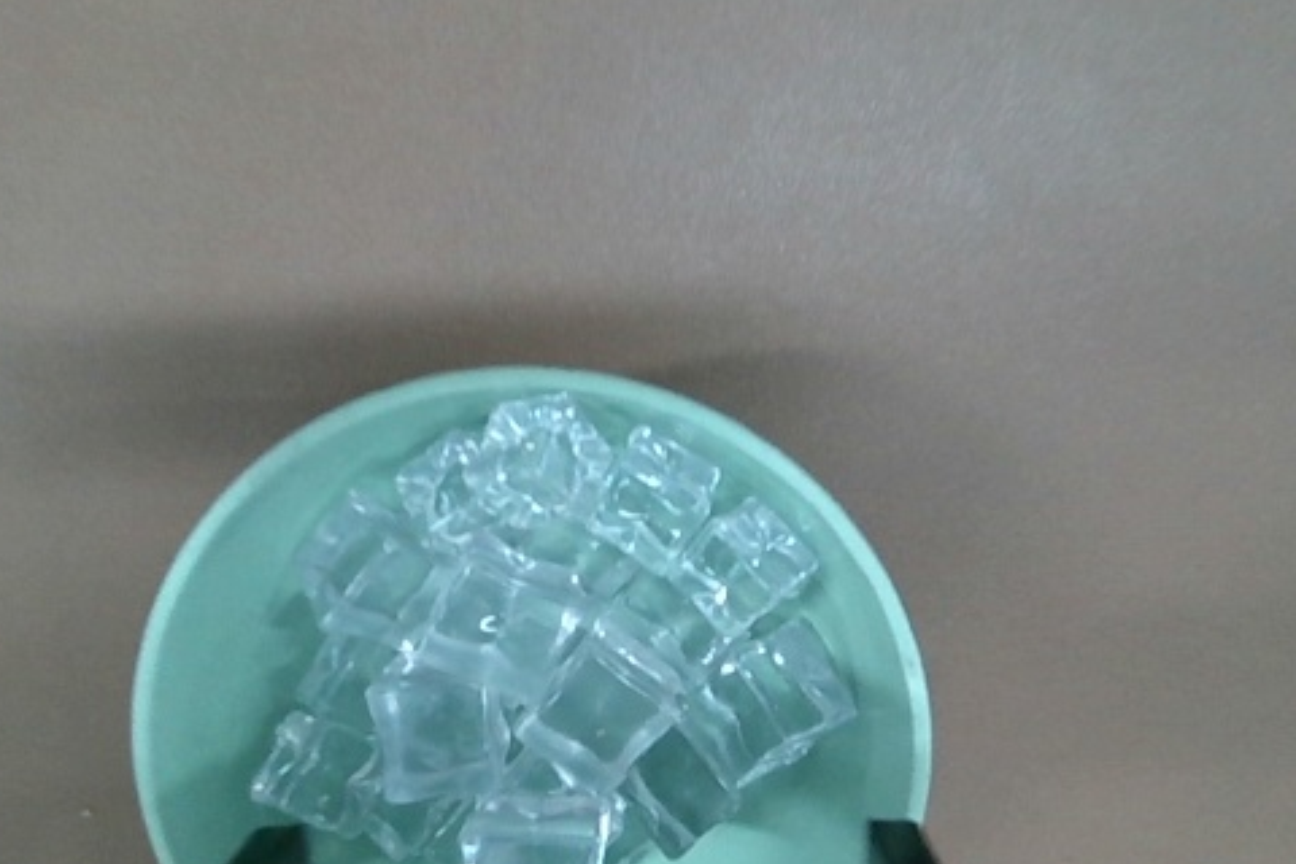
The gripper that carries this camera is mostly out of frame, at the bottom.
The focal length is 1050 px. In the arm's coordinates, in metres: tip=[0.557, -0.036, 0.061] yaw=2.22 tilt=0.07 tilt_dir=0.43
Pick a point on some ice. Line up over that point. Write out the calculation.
Ice: pixel (527, 846)
Spot straight below the gripper: (600, 759)
Offset right in the image ≈ -0.014 m
Offset up in the image ≈ -0.017 m
Image right, in the arm's axes = (cos(yaw), sin(yaw)) = (cos(2.22), sin(2.22)) = (-0.605, 0.797)
Image up, in the arm's axes = (-sin(yaw), cos(yaw)) = (-0.797, -0.605)
Move = offset right · image right + offset up · image up = -0.014 · (-0.605, 0.797) + (-0.017) · (-0.797, -0.605) = (0.022, -0.001) m
New position = tip + move = (0.557, -0.036) + (0.022, -0.001) = (0.579, -0.037) m
Distance to move = √(0.022² + (-0.001)²) = 0.022 m
Lined up already (within 0.02 m)? 0.022 ≥ 0.02, so no
